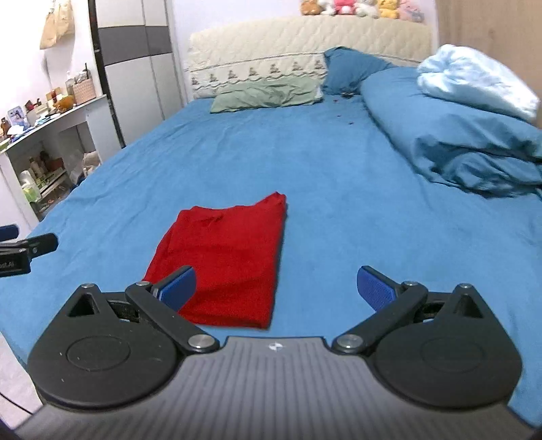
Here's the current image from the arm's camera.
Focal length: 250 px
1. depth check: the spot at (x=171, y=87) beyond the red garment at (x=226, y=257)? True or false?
true
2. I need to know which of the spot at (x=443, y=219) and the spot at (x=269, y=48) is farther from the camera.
the spot at (x=269, y=48)
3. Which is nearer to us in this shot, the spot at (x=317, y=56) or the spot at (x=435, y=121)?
the spot at (x=435, y=121)
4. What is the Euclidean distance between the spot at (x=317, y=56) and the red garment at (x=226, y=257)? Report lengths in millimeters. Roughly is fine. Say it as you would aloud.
one thousand five hundred thirty-three millimetres
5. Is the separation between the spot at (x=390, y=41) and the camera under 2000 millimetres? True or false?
true
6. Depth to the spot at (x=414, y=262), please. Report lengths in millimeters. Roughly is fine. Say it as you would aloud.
four hundred fourteen millimetres
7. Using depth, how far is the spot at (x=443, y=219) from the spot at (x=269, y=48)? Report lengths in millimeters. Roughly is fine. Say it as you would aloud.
one thousand five hundred forty-three millimetres
